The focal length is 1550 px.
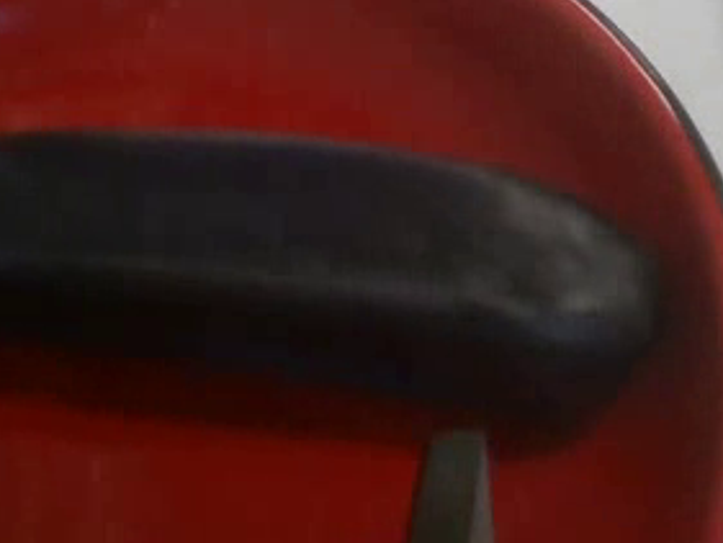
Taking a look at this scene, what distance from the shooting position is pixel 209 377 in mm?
315

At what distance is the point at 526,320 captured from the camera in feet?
0.923

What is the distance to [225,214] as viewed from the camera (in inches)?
11.47

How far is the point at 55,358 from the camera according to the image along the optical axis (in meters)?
0.318

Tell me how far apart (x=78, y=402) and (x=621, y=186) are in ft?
0.378

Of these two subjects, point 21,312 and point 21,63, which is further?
point 21,63

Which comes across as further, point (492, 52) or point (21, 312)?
point (492, 52)

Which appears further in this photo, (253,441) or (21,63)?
(21,63)

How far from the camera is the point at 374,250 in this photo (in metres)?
0.285

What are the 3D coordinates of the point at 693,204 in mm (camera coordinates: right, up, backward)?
(64, 13, -295)

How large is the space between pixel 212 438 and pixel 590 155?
0.096 metres

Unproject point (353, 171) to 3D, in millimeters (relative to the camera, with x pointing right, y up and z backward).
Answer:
(-2, 19, -294)

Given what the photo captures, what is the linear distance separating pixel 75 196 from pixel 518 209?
8.2 cm

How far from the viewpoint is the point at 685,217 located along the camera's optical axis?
297mm

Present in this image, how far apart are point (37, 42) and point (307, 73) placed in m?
0.061

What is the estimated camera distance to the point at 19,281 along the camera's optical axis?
0.294 meters

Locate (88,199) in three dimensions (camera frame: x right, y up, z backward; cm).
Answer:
(-5.0, 1.4, -29.5)

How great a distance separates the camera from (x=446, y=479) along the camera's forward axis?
16.0 cm

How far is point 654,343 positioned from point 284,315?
0.229 ft

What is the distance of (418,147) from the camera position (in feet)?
1.132
